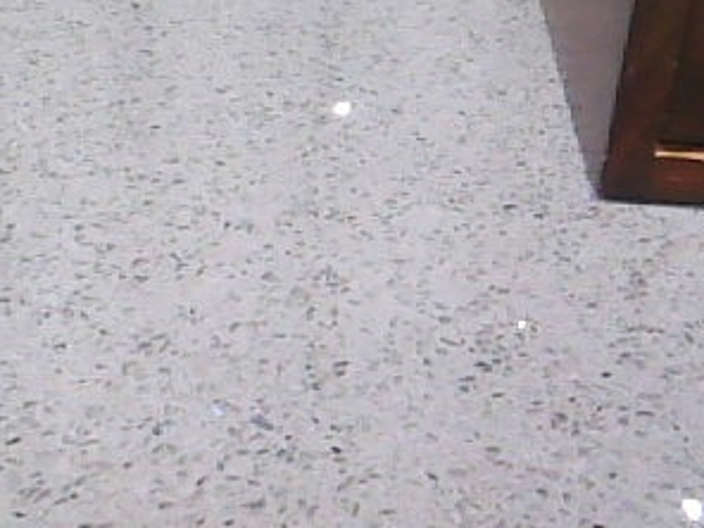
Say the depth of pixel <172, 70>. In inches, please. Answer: Approximately 12.9 in.
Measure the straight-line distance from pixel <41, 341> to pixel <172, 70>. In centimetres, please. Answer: I get 12.5 cm.
